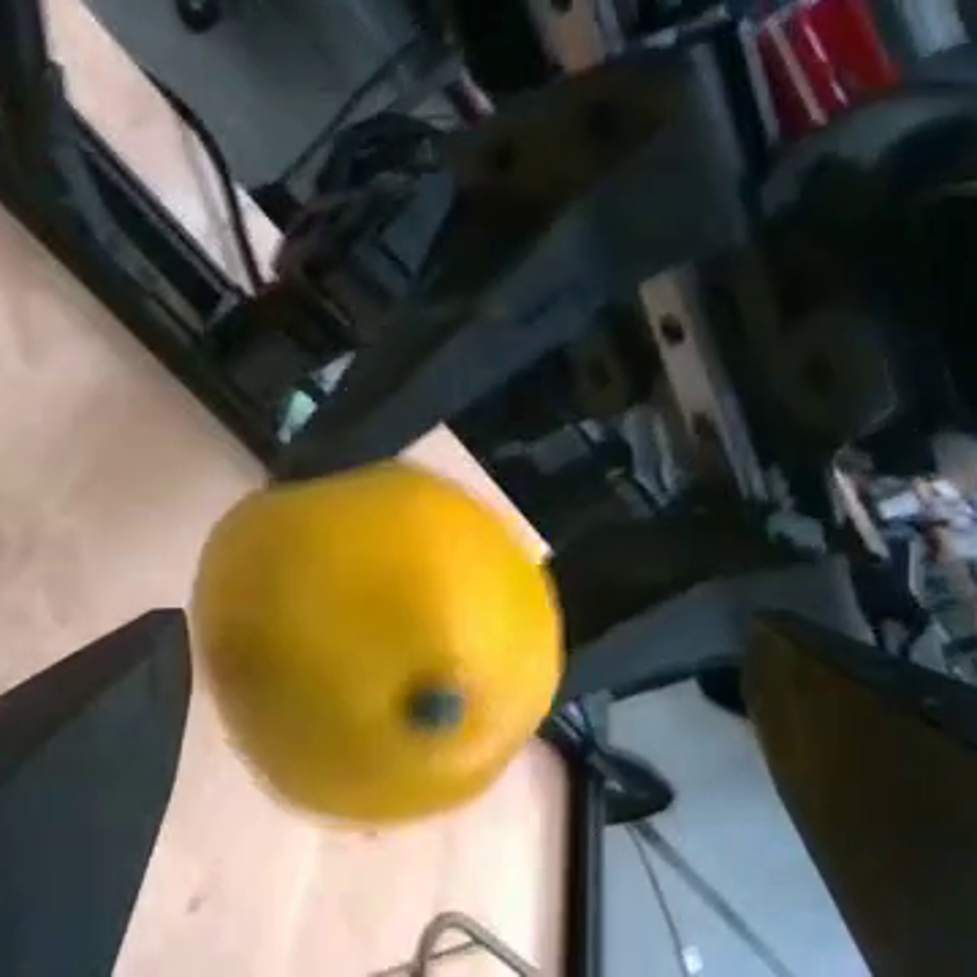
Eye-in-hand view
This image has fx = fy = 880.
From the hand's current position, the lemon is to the left.
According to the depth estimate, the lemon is four inches from the camera.
